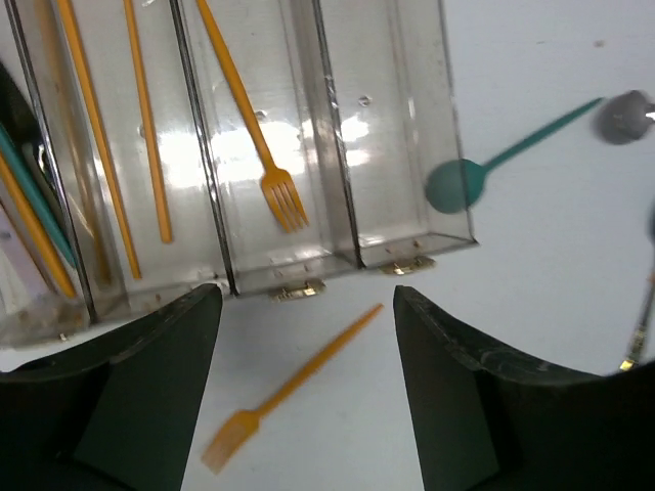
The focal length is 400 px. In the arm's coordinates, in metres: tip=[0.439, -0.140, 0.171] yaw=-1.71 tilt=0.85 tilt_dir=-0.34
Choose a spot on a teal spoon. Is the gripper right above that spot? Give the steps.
Teal spoon: at (444, 188)
Where the gripper would land: (268, 259)
Gap right in the picture: about 0.130 m
Gap up in the picture: about 0.053 m
Picture right, in the arm's axes = (cos(yaw), sin(yaw)) = (cos(-1.71), sin(-1.71)) = (-0.139, -0.990)
Picture up, in the arm's axes = (-sin(yaw), cos(yaw)) = (0.990, -0.139)
Move = gap right * picture right + gap up * picture up = 0.130 * (-0.139, -0.990) + 0.053 * (0.990, -0.139) = (0.034, -0.136) m
New position = tip + move = (0.439, -0.140) + (0.034, -0.136) = (0.473, -0.276) m
Distance to move = sqrt(0.034^2 + (-0.136)^2) = 0.140 m
Lined up (within 0.02 m)? 0.140 >= 0.02, so no
